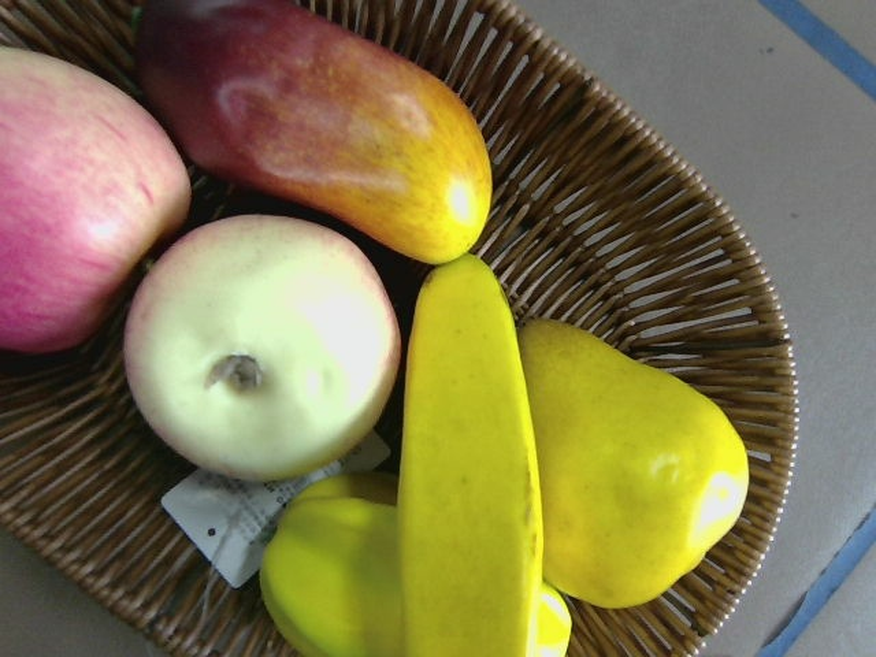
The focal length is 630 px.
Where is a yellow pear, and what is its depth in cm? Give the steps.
Location: (643, 461)
Edge pixels: (628, 358), (654, 597)
Apparent size = sqrt((654 - 628)^2 + (597 - 358)^2) = 240 px
Actual size ≈ 7.1 cm
Distance = focal length * actual size / apparent size = 630 * 7.1 / 240 = 18.6 cm
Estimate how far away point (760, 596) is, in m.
0.262
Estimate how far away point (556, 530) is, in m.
0.183
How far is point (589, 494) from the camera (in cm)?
17.9
